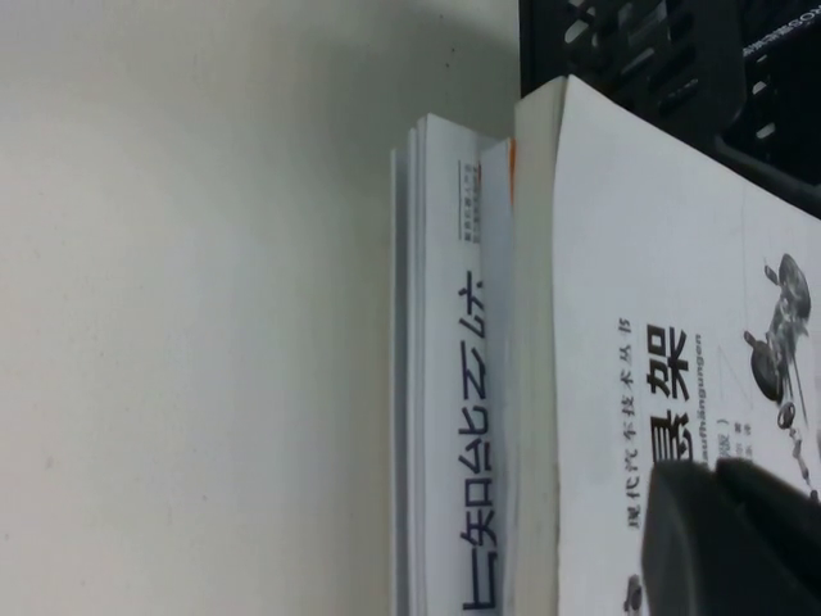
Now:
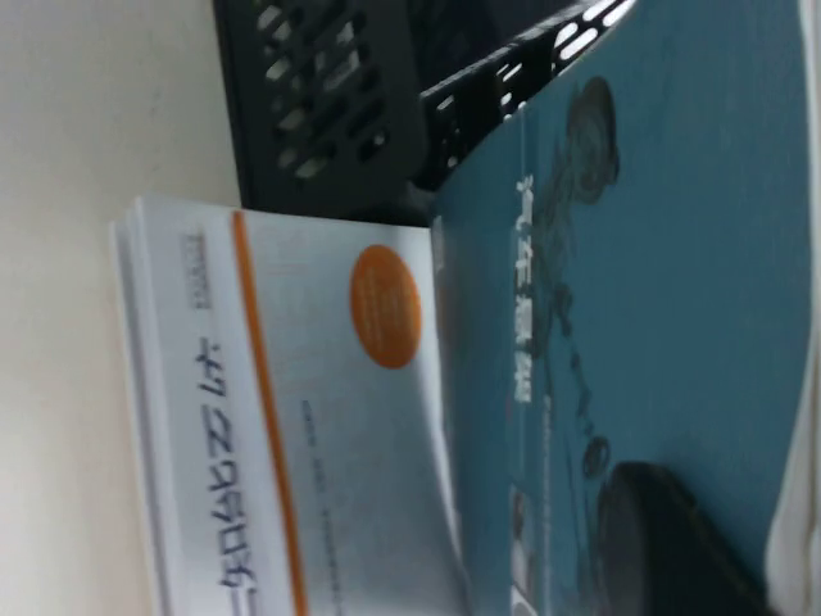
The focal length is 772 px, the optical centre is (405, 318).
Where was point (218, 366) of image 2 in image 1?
[480, 304]
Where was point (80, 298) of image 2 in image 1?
[354, 238]
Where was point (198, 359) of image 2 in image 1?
[461, 293]
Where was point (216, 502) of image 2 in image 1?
[465, 448]
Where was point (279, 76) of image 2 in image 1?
[576, 34]
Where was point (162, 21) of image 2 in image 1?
out of view
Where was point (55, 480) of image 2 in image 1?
[310, 409]
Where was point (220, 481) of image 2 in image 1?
[470, 427]
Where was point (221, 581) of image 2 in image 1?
[462, 534]
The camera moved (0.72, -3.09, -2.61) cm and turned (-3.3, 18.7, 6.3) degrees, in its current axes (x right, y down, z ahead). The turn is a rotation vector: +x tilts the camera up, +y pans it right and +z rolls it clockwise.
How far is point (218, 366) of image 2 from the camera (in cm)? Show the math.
Match in image 1: (480, 304)
Lens distortion: small
Without the rotation = (480, 304) rotated by (3.3, -18.7, -6.3) degrees = (220, 264)
Parallax in y = 264 - 366 = -102 px
Pixels from centre = 264 - 318 = -54 px
Depth = (focal length * move down - pixels from centre * move ahead) / parallax = (772 * (-3.09) - (-54) * (-2.61)) / (-102) = (-2385.48 - 140.94) / (-102) = -2526.42 / (-102) = 24.8 cm
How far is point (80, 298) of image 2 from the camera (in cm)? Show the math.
Match in image 1: (354, 238)
Lens distortion: small
Without the rotation = (354, 238) rotated by (3.3, -18.7, -6.3) degrees = (72, 205)
Parallax in y = 205 - 298 = -93 px
Pixels from centre = 205 - 318 = -113 px
Depth = (focal length * move down - pixels from centre * move ahead) / parallax = (772 * (-3.09) - (-113) * (-2.61)) / (-93) = (-2385.48 - 294.93) / (-93) = -2680.41 / (-93) = 28.8 cm
